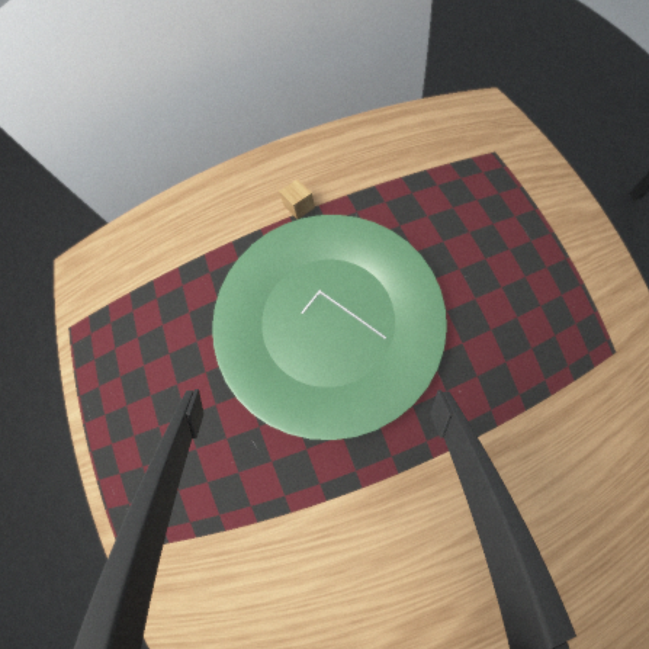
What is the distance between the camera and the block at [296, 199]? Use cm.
37.1
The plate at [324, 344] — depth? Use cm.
34.7
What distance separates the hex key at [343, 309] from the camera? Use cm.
35.4
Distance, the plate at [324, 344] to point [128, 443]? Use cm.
25.6
